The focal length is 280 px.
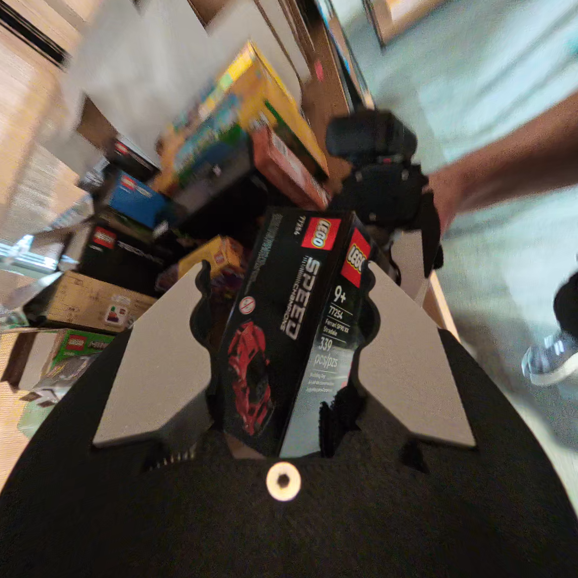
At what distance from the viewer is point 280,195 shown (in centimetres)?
40.7

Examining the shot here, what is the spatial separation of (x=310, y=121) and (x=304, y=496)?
0.69 m

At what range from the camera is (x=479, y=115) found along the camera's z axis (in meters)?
1.62

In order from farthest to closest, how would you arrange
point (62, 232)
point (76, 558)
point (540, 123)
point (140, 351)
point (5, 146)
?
point (5, 146), point (62, 232), point (540, 123), point (140, 351), point (76, 558)

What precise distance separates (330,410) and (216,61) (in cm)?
66.2

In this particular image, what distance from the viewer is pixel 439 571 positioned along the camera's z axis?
40mm

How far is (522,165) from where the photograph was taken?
11.42 inches

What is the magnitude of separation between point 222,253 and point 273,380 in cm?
27.2

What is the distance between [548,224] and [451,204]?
1.45m

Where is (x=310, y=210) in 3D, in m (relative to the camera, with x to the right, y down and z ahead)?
(0.014, -0.049, 0.174)

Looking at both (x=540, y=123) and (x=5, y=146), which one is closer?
(x=540, y=123)

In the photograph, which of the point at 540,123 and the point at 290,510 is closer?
the point at 290,510

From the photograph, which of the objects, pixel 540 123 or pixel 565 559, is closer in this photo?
pixel 565 559

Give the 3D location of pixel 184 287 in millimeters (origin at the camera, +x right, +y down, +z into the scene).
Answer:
(-42, -1, 109)

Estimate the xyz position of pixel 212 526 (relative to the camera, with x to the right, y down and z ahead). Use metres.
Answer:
(-0.012, 0.038, 0.043)

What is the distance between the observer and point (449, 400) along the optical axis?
0.07m

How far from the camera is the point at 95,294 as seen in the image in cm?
41.6

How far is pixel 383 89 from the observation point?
2.09 metres

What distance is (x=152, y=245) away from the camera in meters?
0.53

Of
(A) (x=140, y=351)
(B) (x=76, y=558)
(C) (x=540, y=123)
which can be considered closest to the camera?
(B) (x=76, y=558)

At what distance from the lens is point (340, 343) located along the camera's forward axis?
0.17 meters

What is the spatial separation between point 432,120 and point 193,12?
177.5 cm
